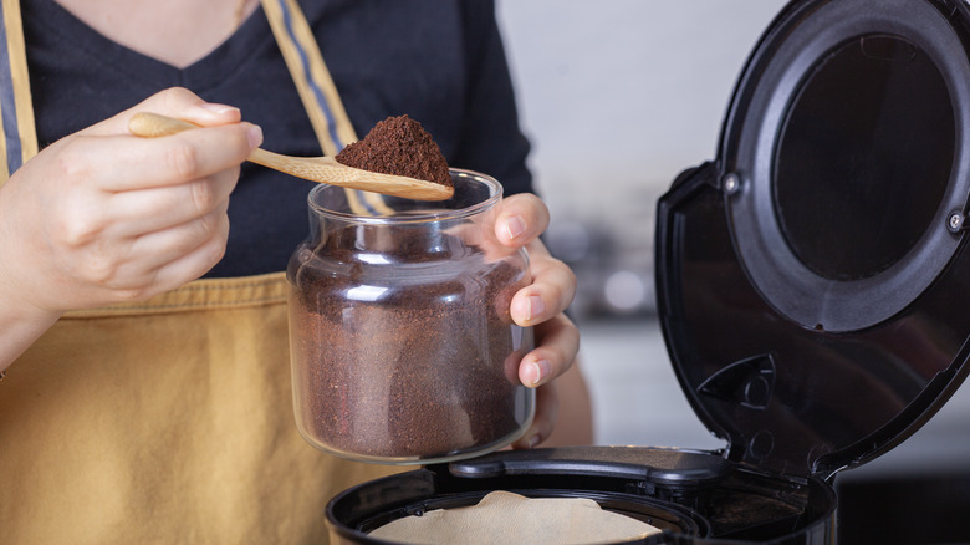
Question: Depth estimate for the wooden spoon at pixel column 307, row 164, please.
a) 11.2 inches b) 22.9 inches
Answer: b)

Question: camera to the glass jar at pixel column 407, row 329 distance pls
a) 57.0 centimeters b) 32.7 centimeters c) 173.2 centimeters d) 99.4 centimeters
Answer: a)

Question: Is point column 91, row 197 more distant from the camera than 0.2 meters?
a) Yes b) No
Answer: a)

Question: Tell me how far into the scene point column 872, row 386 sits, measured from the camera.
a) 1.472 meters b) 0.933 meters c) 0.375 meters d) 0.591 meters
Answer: d)

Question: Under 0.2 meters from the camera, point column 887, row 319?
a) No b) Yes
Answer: a)

